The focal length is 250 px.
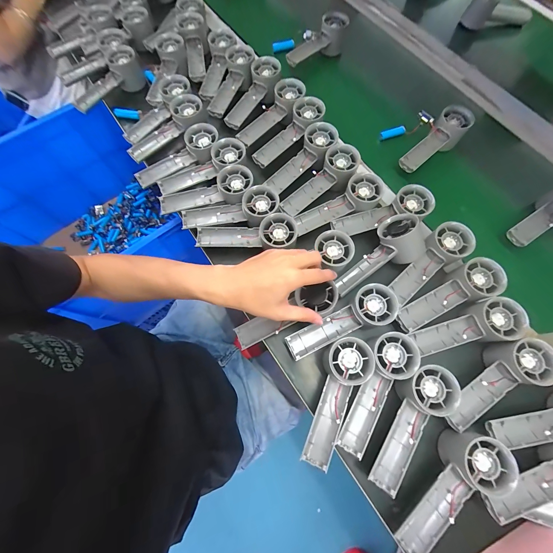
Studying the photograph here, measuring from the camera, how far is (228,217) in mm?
416

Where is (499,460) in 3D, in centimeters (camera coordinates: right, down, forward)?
(25.3, 20.9, 28.8)

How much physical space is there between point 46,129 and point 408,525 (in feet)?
3.391

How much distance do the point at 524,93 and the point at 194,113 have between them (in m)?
1.276

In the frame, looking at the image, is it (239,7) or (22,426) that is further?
(239,7)

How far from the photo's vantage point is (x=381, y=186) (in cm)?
40.0

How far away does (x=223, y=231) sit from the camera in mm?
411

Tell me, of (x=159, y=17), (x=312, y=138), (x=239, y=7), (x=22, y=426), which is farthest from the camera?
(x=239, y=7)

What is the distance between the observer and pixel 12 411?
0.263m

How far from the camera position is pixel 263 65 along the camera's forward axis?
48.9cm

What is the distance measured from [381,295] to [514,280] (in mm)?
829

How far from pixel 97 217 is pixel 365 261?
2.966 ft

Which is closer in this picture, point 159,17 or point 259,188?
point 259,188

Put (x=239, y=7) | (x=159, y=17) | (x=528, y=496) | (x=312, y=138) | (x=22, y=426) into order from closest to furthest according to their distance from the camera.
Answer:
(x=22, y=426) → (x=528, y=496) → (x=312, y=138) → (x=159, y=17) → (x=239, y=7)

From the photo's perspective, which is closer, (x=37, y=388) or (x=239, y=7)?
(x=37, y=388)

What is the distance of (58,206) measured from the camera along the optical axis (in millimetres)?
802

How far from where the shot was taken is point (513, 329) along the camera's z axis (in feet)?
1.110

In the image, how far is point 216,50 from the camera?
19.77 inches

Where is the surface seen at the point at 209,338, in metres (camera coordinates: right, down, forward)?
(-0.144, 0.134, 0.549)

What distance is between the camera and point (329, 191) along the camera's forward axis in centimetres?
43.0

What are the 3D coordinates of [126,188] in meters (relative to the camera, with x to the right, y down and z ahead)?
(-0.515, -0.300, 0.869)

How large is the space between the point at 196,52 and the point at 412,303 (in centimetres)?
63.7

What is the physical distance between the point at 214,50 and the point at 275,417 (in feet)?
2.433
